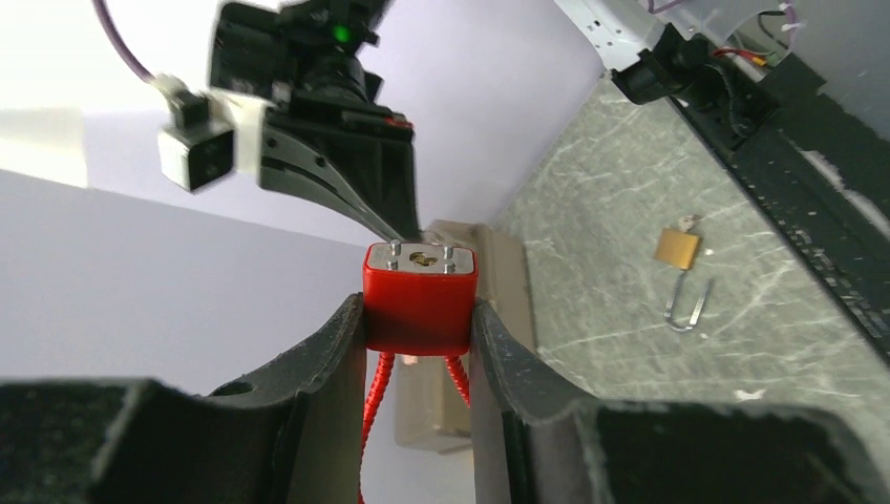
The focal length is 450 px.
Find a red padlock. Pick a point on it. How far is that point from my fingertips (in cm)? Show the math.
Where the fingertips would meet: at (425, 308), depth: about 14.9 cm
Red padlock: at (421, 277), depth: about 12.7 cm
Ahead = object depth - fingertip depth = 12.7 - 14.9 = -2.2 cm
Right of the fingertips: about 0.0 cm
Down from the fingertips: about -1.1 cm
Straight-line distance = sqrt(ahead^2 + right^2 + down^2) = sqrt((-2.2)^2 + 0.0^2 + (-1.1)^2) = 2.5 cm
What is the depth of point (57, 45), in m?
0.748
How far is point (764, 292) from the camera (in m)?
0.504
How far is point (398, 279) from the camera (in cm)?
12.7
